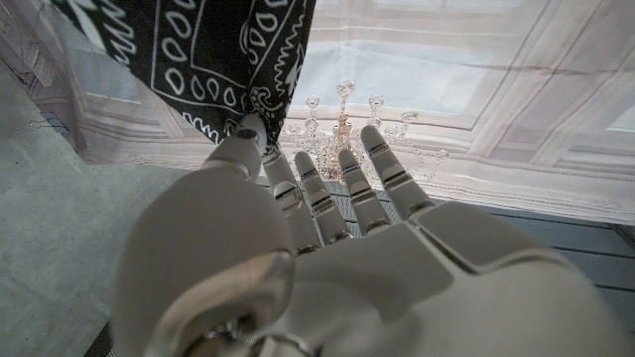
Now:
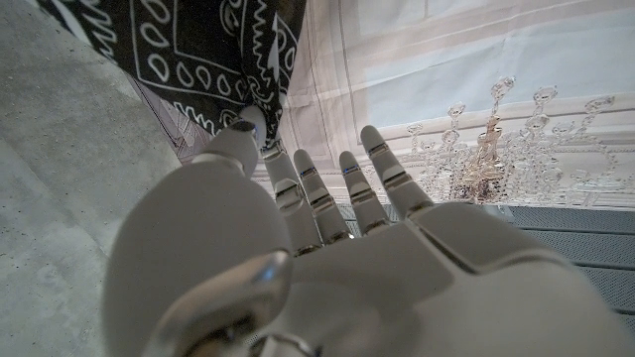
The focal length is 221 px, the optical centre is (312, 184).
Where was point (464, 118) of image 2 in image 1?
[320, 110]
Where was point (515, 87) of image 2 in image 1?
[355, 90]
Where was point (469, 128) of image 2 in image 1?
[325, 119]
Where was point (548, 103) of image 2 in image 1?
[379, 109]
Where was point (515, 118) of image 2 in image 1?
[358, 117]
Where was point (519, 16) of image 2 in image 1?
[348, 28]
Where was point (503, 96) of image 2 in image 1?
[348, 96]
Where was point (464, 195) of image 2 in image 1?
[330, 176]
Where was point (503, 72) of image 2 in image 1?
[344, 76]
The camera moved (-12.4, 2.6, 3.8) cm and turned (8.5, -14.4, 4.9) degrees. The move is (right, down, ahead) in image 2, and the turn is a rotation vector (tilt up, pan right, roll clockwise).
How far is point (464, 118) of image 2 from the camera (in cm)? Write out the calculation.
Same point in image 1: (320, 110)
Lens distortion: small
With the camera's turn undone = (320, 110) rotated by (-8.5, 14.4, -4.9) degrees = (371, 140)
Disparity in x = 371 − 464 = -93 px
Pixels from centre = 371 − 312 = 59 px
Depth = (focal length × move right − pixels from centre × move ahead) ÷ disparity = (221 × (-12.4) − 59 × 3.8) ÷ (-93) = (-2740.4 − 224.2) ÷ (-93) = -2964.6 ÷ (-93) = 31.9 cm
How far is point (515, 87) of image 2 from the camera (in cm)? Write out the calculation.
Same point in image 1: (355, 90)
Lens distortion: small, but non-square pixels can throw off triangulation
Depth ≈ 28.6 cm
